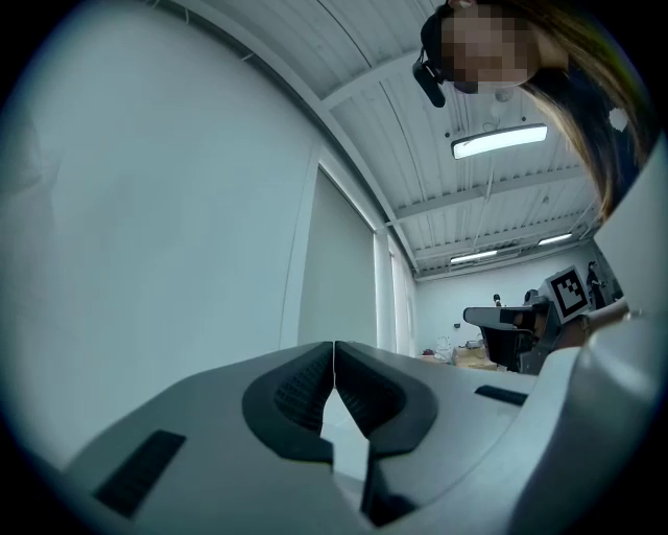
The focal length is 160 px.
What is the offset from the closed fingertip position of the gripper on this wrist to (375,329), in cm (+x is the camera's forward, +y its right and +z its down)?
(191.7, 54.6, 81.2)

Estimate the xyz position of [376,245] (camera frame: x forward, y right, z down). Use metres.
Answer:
(2.563, 0.695, -0.355)

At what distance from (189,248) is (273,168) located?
57.0 cm

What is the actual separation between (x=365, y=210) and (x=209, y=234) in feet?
6.512

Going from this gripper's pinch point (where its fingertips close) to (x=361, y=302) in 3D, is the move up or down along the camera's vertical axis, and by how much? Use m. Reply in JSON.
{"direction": "down", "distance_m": 0.364}

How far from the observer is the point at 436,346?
401.7 centimetres

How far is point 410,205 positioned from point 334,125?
5.969 ft

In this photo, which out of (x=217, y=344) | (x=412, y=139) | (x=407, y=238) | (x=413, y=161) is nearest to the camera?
(x=217, y=344)

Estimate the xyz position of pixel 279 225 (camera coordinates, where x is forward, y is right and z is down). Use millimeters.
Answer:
(688, -253, -188)

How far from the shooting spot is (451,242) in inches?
135.64

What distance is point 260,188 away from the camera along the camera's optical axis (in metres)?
0.622

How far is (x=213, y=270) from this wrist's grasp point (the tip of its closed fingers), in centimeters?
50.1

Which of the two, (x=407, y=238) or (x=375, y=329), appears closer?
(x=375, y=329)

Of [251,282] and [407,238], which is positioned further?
[407,238]

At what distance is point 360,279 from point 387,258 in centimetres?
85.9

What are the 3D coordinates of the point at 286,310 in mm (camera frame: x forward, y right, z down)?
(640, -204, 190)

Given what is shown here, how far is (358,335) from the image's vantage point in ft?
5.185

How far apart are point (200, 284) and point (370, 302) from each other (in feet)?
6.132

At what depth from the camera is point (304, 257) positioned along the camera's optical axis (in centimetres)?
79.3

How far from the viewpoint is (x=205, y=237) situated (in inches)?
16.28

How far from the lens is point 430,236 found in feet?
10.706

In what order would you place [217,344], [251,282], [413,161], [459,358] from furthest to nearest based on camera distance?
[459,358] → [413,161] → [251,282] → [217,344]

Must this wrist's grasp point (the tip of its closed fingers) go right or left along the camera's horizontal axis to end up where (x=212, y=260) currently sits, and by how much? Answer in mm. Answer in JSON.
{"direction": "left", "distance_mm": 394}

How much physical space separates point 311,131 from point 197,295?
4.756 feet

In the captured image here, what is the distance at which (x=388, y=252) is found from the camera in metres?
2.496

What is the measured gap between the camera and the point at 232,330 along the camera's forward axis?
0.437m

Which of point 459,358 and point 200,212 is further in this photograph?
point 459,358
